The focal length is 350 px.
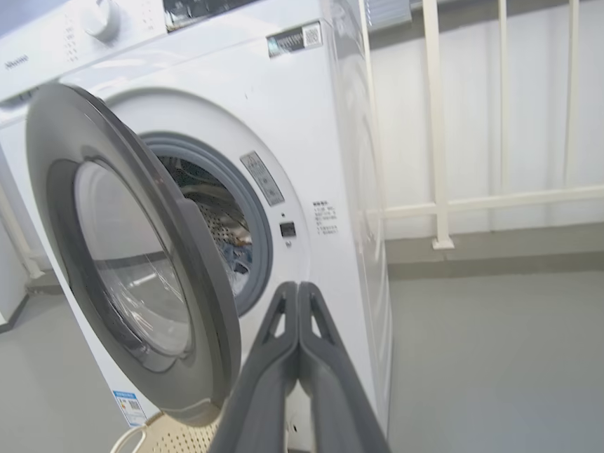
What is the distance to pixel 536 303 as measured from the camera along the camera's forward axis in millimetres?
1020

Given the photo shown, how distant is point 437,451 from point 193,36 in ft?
2.55

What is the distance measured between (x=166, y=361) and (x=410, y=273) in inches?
38.87

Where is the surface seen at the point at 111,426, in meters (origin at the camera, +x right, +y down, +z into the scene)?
(-0.466, 0.490, 0.803)

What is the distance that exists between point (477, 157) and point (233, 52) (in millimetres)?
1034

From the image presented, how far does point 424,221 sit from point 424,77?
0.51 meters

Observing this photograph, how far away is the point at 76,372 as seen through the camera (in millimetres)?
1045

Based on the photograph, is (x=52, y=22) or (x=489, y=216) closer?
(x=52, y=22)

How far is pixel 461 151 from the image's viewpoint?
1.22 metres

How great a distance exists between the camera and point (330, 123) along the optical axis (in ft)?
1.42

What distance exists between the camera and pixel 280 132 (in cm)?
44.9

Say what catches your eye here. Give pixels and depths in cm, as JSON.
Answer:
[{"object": "white railing", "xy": [505, 195], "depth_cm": 122.0}]

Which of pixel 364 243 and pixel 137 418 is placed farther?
pixel 137 418

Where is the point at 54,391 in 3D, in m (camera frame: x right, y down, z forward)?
(-0.733, 0.490, 0.965)

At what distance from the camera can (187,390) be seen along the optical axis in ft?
1.43

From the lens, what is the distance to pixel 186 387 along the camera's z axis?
0.43m

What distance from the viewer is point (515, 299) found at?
1060mm

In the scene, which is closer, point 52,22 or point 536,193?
point 52,22
